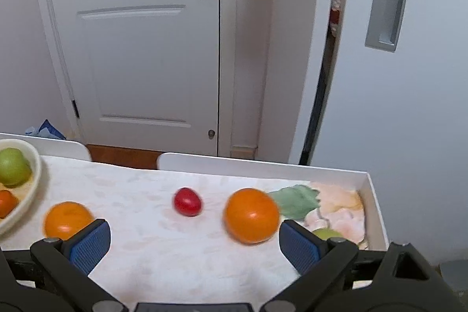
Does the small red tomato seen at (187, 203) measure less than 2 in from side to side? Answer yes or no.
yes

Depth estimate for the green apple seen at (10, 168), please.
around 13 in

